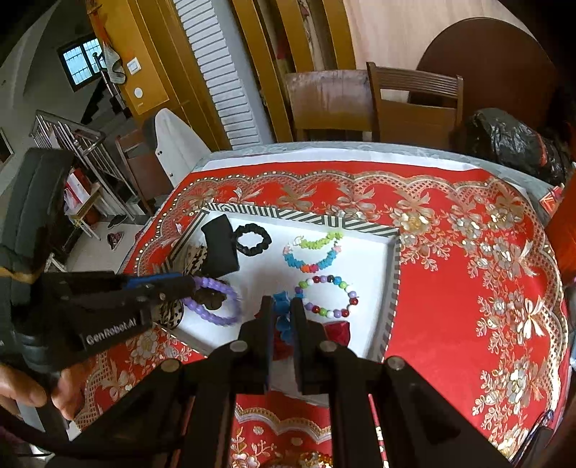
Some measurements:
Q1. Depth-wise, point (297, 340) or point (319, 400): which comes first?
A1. point (297, 340)

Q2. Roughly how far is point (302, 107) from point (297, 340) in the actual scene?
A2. about 95.5 cm

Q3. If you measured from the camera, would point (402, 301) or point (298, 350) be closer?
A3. point (298, 350)

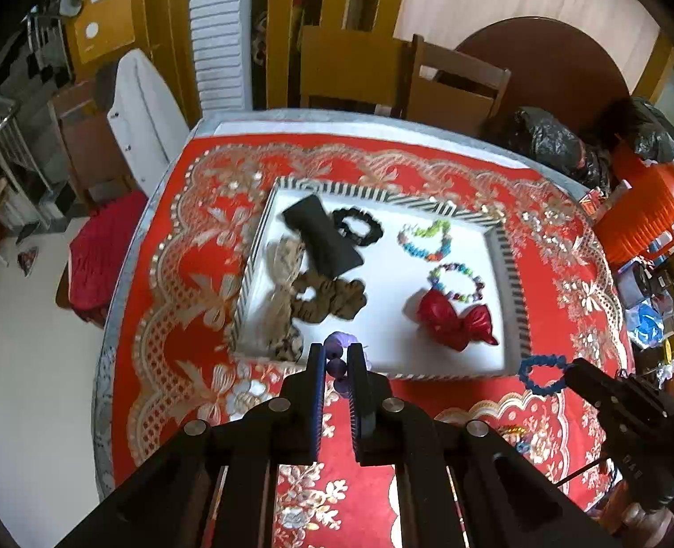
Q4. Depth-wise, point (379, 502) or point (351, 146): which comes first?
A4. point (379, 502)

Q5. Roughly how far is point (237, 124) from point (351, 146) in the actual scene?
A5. about 23.2 cm

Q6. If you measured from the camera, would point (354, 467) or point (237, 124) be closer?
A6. point (354, 467)

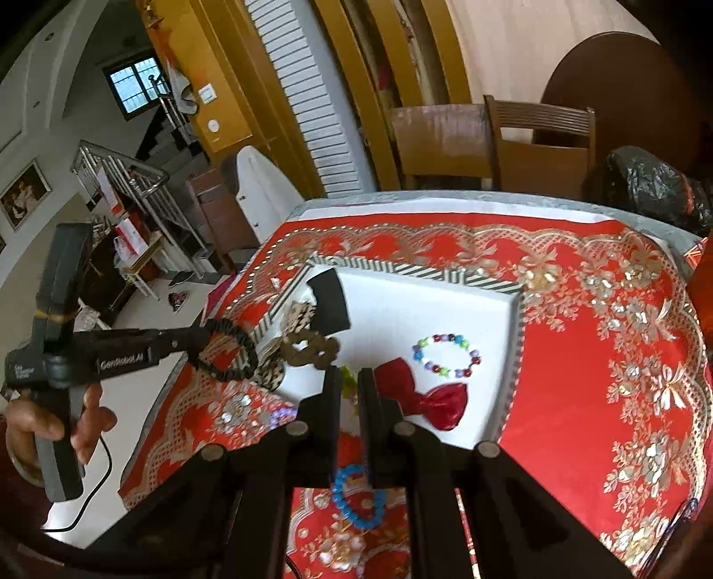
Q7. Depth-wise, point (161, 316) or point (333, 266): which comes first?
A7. point (333, 266)

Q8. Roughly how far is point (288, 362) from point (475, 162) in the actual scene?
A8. about 88.0 cm

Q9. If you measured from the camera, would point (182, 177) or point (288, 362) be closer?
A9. point (288, 362)

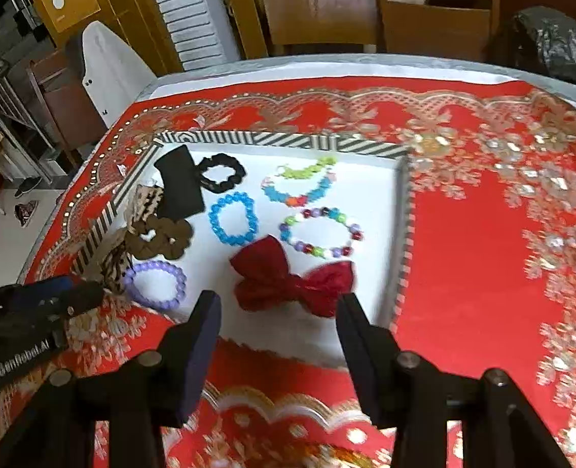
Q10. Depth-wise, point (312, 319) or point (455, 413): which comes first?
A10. point (455, 413)

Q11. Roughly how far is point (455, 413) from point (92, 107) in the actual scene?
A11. about 117.4 cm

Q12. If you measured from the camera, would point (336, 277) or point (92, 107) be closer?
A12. point (336, 277)

